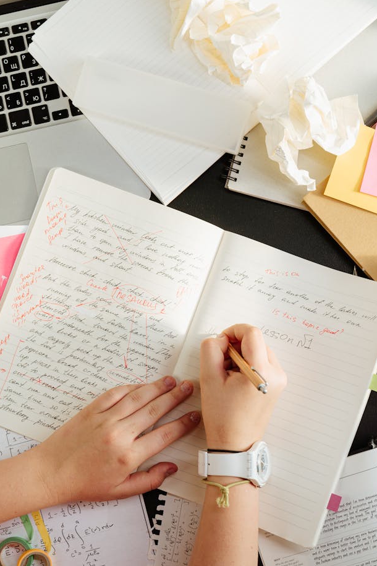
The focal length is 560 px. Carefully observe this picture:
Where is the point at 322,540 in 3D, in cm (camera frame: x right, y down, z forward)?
(18, 34, 72)

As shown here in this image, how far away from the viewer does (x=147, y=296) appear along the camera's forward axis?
76 cm

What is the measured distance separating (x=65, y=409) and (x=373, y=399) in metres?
0.42

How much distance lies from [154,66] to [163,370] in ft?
1.38

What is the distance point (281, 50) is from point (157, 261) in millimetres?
338

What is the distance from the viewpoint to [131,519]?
73cm

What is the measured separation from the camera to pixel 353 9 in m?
0.77

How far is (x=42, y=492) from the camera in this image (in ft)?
2.31

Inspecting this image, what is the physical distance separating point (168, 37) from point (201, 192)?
0.22 meters

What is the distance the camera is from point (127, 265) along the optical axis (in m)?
0.77

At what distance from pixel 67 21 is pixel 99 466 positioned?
0.60 meters

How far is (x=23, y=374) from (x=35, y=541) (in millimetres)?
216

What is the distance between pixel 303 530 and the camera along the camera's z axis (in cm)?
71

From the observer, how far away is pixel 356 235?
0.76 metres

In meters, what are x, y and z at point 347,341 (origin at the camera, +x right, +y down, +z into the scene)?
(0.21, 0.08, 0.74)

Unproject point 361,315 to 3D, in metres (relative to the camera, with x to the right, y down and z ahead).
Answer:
(0.23, 0.04, 0.74)

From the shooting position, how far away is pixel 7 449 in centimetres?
75

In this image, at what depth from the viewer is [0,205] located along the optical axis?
78 centimetres
